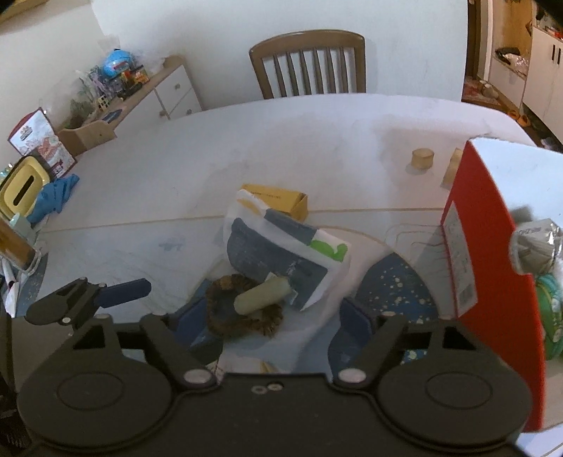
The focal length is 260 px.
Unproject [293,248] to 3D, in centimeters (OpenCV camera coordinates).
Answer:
(1.3, 0.6, 20.9)

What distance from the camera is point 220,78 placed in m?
1.022

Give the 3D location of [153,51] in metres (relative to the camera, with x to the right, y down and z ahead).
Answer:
(-0.566, -0.869, 0.876)

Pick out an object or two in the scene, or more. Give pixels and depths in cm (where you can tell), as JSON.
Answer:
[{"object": "pale cylinder", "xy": [261, 299], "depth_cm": 20.9}, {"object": "red box", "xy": [489, 246], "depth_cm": 13.6}, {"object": "brown ring", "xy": [221, 324]}]

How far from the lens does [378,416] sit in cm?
4.1

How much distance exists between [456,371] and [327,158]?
321mm

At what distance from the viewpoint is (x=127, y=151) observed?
507 millimetres

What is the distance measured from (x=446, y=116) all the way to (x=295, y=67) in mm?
798

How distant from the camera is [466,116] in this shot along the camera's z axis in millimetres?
341

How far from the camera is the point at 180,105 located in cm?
95.4

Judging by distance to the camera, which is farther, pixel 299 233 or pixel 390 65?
pixel 390 65

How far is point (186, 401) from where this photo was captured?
0.045 meters

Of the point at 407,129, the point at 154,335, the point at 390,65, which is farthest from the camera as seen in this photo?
the point at 390,65

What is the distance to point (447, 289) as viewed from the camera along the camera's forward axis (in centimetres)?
20.3

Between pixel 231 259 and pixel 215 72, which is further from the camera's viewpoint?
pixel 215 72

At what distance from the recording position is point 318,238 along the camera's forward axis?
7.97 inches

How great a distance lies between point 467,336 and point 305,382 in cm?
5.8

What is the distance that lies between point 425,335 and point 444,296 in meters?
0.164
